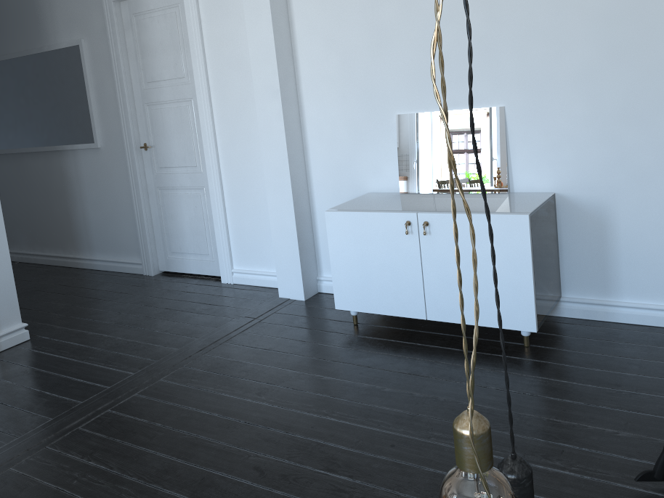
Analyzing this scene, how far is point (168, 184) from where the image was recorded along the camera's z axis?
17.5 feet

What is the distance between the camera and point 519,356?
336 cm

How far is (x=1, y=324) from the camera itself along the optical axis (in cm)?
422

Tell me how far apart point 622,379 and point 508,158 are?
4.39 feet

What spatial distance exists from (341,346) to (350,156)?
1292 millimetres

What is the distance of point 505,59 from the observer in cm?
356

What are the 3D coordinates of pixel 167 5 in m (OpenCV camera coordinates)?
(-1.30, -1.91, 4.83)

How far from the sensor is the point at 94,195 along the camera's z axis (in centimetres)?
581

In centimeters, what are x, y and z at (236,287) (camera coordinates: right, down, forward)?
(-75, 29, 504)

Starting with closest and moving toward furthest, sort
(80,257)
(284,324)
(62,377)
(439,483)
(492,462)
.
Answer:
(492,462) → (439,483) → (62,377) → (284,324) → (80,257)

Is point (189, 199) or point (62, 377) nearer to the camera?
point (62, 377)

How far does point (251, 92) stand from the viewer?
456 cm

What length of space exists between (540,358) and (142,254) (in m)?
3.58

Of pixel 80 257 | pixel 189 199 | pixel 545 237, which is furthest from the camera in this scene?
pixel 545 237

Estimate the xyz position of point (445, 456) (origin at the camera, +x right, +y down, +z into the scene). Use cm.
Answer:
(44, 80, 261)

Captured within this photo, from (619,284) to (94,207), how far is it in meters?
4.42

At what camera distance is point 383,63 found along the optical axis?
3957 millimetres

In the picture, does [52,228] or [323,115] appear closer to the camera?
[323,115]

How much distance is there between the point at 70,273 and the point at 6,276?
6.00 feet

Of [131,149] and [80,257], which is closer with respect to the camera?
[131,149]

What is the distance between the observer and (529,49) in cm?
348

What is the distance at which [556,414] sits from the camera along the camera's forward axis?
281 centimetres

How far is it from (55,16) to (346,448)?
4.72m
